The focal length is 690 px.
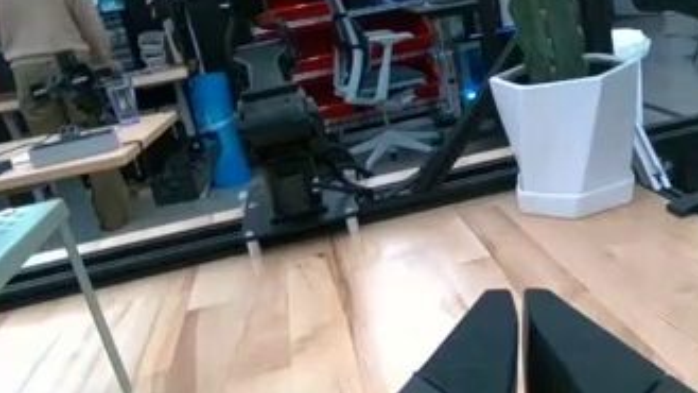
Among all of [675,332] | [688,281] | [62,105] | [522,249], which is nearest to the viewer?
[675,332]

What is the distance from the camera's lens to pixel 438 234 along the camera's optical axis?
0.69 metres

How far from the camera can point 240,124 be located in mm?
724

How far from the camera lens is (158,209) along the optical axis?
2.11 m

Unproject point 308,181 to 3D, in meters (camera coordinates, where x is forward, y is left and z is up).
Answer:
(0.766, 0.040, 0.016)

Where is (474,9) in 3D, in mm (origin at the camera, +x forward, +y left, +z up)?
(3421, -637, 941)

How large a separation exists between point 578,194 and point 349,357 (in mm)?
289

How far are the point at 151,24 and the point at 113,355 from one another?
12.617 feet

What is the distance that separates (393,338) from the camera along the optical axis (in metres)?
0.51

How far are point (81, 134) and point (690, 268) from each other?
2.03 m

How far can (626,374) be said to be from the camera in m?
0.07

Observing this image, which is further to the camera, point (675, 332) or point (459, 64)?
point (459, 64)

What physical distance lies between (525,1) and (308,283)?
0.33m

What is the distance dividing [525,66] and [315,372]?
0.36 metres

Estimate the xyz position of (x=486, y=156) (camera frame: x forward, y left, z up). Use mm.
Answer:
(822, -169, 49)

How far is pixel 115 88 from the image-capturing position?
2.54m

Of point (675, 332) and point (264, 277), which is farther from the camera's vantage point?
point (264, 277)

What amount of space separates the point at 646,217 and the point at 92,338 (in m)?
0.51

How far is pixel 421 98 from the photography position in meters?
3.64

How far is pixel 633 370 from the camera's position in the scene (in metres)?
0.07

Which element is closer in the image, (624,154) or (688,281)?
(688,281)

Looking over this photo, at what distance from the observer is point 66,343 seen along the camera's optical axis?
2.102ft

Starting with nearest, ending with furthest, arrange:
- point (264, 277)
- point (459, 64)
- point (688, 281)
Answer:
point (688, 281), point (264, 277), point (459, 64)
